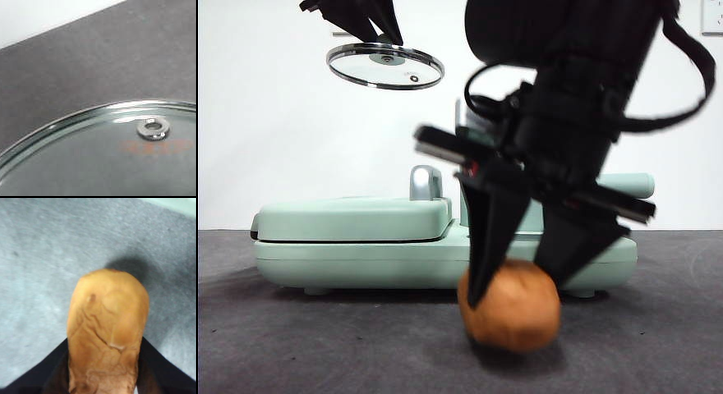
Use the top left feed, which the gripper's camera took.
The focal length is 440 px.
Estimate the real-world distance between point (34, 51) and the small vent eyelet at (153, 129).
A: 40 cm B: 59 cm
A: 40 cm
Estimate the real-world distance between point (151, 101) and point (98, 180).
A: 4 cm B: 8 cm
A: 4 cm
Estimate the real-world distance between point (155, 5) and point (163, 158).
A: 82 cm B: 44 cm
B: 44 cm
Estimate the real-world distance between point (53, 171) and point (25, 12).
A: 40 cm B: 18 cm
A: 40 cm
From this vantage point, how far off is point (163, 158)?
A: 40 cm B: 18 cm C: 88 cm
B: 18 cm
